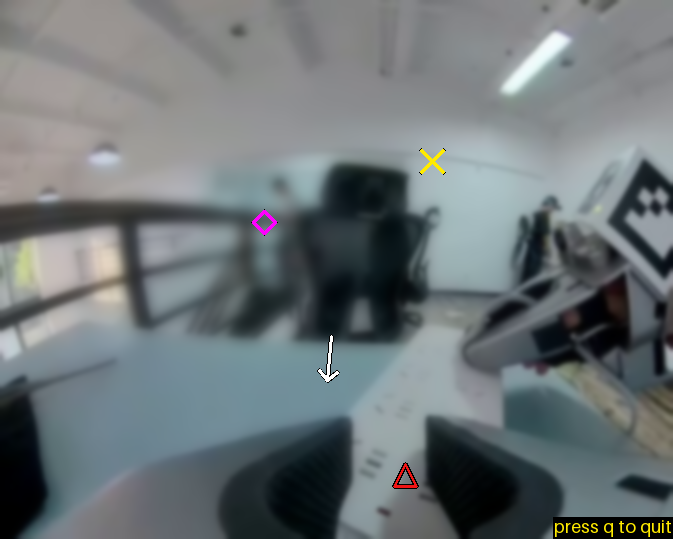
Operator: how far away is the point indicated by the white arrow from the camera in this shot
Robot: Approx. 0.20 m
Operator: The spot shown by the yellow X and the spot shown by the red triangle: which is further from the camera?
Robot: The spot shown by the yellow X
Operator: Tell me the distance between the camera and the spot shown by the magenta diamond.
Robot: Approx. 1.58 m
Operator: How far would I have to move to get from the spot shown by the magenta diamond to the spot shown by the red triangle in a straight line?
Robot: Approx. 1.65 m
